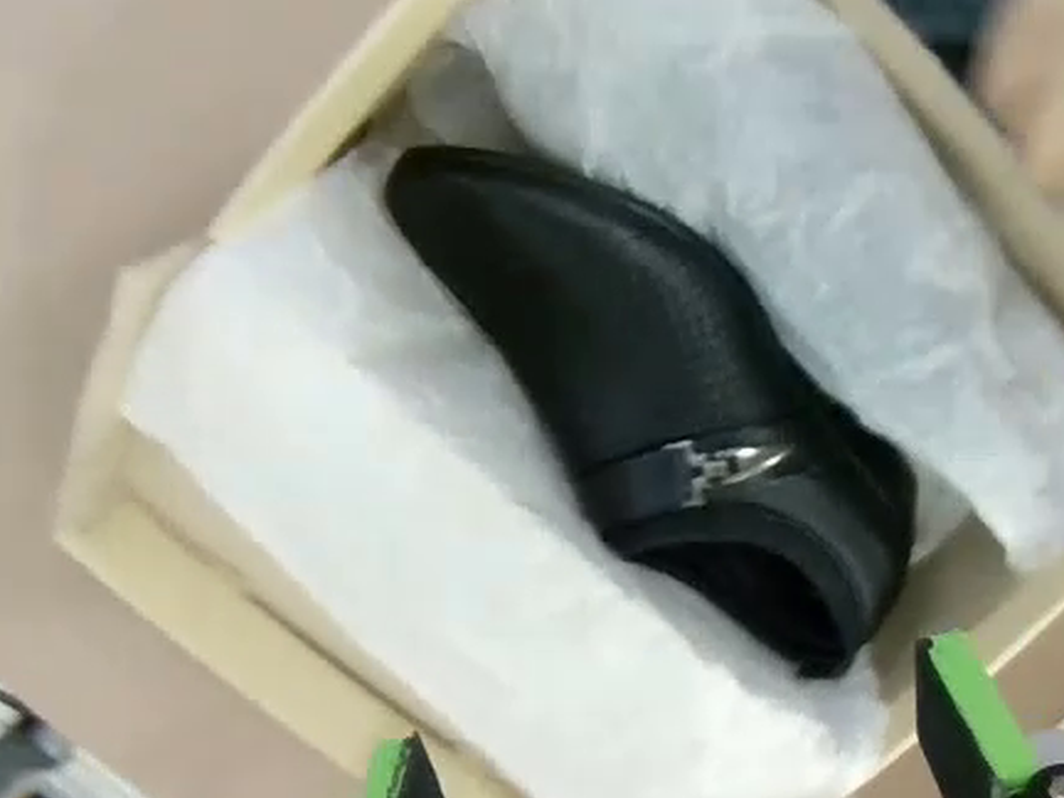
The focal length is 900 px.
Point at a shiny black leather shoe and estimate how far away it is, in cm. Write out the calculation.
Position in the image: (648, 402)
Edge pixels: (562, 465), (755, 296)
Span in the image = sqrt((755 - 562)**2 + (465 - 296)**2) = 257 px
Actual span ~ 9.7 cm
Distance = focal length * actual span / span in the image = 900 * 9.7 / 257 = 34.0 cm
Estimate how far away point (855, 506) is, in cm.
34.1
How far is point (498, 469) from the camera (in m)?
0.310
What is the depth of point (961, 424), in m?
0.320
